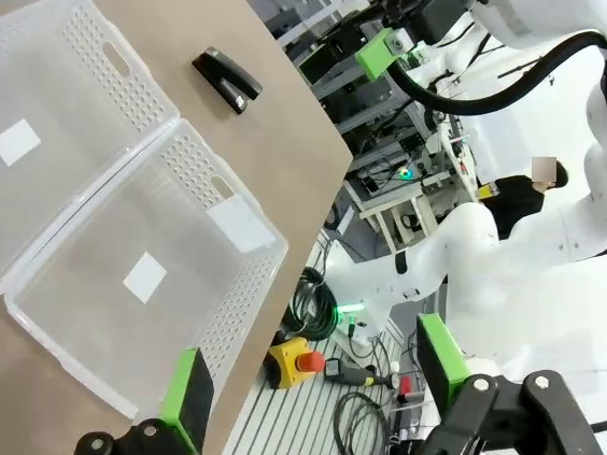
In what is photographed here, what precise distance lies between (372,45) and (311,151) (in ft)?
1.758

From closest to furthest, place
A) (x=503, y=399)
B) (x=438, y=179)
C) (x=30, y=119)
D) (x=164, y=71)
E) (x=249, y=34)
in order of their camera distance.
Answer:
(x=503, y=399) < (x=30, y=119) < (x=164, y=71) < (x=249, y=34) < (x=438, y=179)

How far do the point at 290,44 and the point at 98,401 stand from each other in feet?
7.375

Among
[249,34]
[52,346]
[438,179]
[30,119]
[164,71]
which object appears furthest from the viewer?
[438,179]

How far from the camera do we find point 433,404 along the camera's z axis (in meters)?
0.941

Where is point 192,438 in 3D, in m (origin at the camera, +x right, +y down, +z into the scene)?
(-0.034, 0.065, 0.106)

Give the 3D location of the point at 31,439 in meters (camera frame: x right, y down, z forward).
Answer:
(-0.242, 0.189, 0.251)

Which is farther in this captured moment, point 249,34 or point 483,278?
point 249,34

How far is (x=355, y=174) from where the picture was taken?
2851mm

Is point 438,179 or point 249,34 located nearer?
point 249,34

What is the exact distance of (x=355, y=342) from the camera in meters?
0.867

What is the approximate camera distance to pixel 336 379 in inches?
31.11

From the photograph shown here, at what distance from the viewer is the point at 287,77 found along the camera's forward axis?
80.0 cm

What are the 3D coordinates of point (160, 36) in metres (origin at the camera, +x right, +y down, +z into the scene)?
(-0.222, -0.299, 0.533)

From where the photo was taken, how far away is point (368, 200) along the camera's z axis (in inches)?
112.37

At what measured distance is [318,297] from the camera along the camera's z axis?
2.734ft

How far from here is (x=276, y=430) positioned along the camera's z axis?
64.9 centimetres

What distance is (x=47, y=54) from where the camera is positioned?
1.200 ft

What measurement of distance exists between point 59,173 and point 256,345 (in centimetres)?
33.1

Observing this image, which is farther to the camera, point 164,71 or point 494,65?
point 494,65

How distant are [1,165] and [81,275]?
14.1cm

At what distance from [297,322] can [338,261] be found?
0.710 ft

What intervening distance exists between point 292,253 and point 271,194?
0.102 metres
